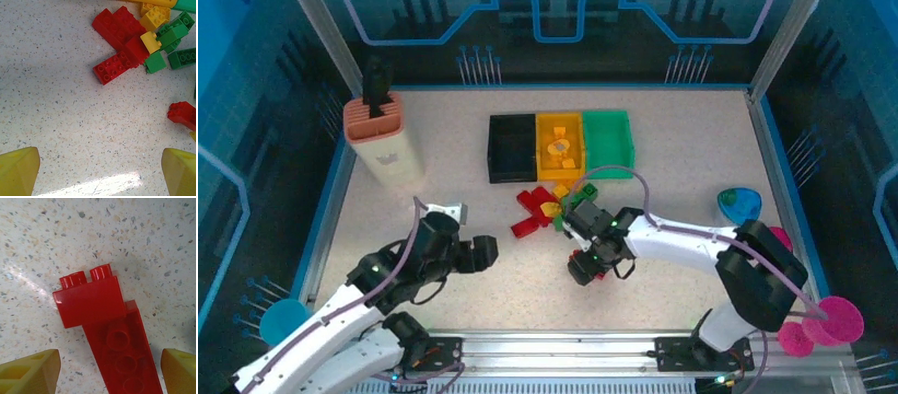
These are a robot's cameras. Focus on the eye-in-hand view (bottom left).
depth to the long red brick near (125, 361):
9 centimetres
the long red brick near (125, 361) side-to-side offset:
right 1 centimetre
